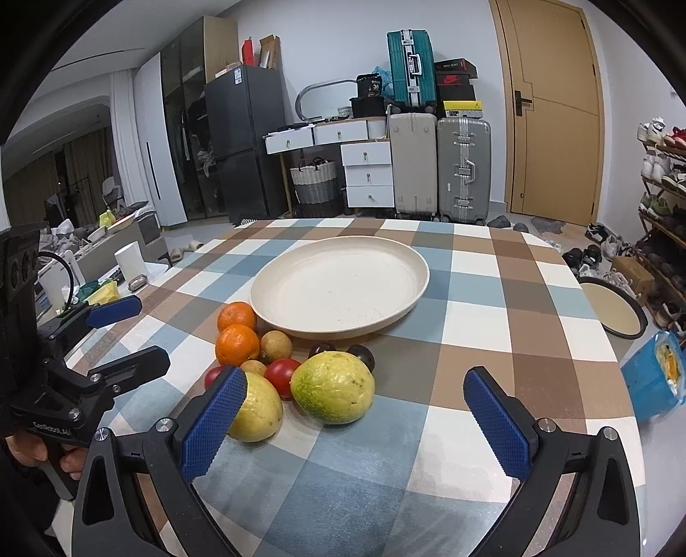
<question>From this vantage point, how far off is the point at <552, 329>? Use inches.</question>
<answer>8.3 inches</answer>
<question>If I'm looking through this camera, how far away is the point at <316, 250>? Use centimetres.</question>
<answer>36.4 centimetres</answer>
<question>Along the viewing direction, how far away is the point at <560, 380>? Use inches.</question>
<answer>6.4 inches</answer>
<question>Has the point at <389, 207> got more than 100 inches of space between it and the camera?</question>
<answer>no</answer>
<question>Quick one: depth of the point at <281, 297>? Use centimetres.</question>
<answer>29.9 centimetres</answer>
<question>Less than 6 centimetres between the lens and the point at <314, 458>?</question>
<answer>no</answer>
